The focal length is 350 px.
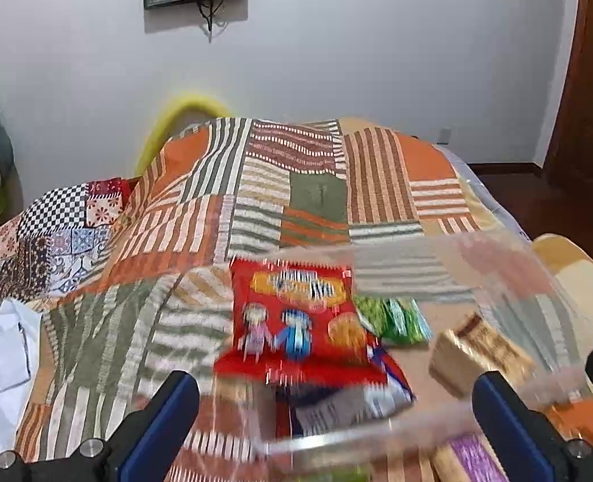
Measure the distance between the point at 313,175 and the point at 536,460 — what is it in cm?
60.4

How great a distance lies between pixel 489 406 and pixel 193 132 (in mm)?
782

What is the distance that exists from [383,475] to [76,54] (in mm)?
1612

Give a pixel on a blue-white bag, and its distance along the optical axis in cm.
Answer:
(348,399), 20.9 cm

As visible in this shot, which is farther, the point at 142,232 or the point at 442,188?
the point at 442,188

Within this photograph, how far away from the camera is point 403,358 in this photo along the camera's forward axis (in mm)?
272

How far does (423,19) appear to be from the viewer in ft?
4.399

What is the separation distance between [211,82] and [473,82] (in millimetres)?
1321

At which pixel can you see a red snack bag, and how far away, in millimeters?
(299, 325), 193 millimeters

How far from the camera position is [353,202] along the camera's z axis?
24.57 inches

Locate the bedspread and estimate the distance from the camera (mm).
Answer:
[319, 193], 605 mm

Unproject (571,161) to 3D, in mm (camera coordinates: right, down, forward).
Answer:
(1684, -555, 1665)

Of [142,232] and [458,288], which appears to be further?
[142,232]

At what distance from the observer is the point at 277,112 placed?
149.6 cm

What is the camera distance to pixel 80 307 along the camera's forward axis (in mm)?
338

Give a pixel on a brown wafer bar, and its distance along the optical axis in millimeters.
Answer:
[480,350], 212 millimeters

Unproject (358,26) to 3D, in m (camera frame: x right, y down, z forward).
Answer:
(0.241, -0.953, 1.322)

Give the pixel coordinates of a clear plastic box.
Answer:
[337,442]

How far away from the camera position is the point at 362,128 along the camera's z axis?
769 mm

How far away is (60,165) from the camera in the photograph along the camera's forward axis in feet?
4.289

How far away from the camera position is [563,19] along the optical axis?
4.507 ft
